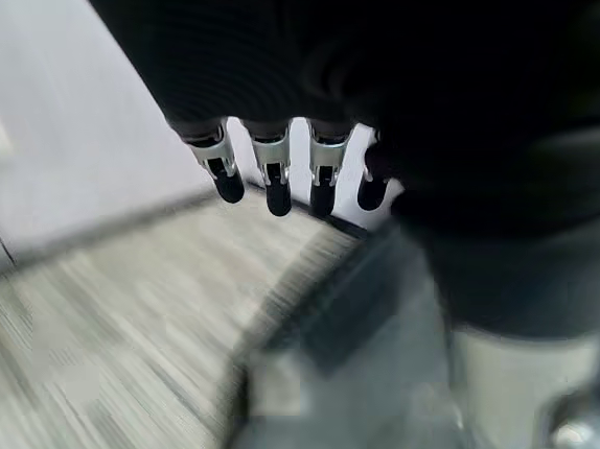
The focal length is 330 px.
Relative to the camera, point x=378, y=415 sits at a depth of 8.7 inches.
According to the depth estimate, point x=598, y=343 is 3.0 inches from the camera.
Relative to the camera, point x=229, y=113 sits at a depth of 3.1 inches.
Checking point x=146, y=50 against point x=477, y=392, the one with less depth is point x=146, y=50.
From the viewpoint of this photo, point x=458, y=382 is 4.2 inches away.
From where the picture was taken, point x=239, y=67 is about 2.5 inches away.
